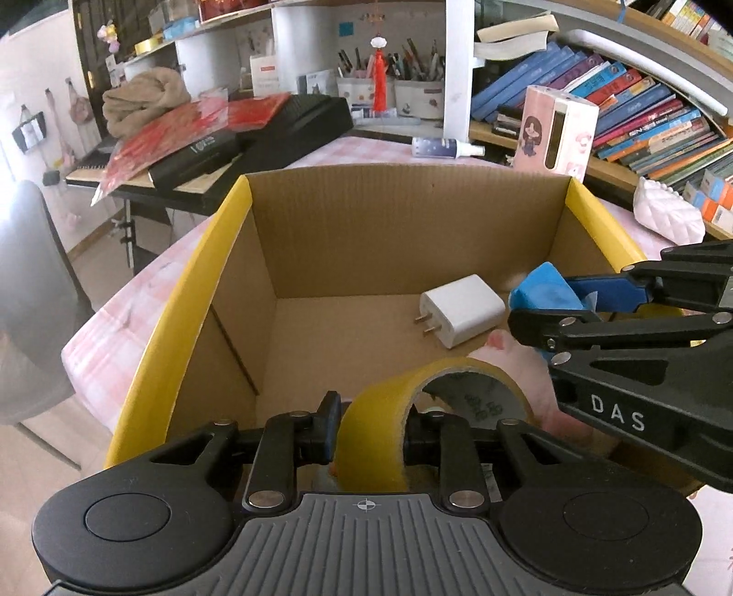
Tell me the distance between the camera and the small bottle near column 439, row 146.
47.2 cm.
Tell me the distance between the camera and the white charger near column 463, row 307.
23.5 cm.
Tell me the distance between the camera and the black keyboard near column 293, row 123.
51.1 cm.
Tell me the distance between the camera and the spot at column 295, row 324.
26.5 cm.
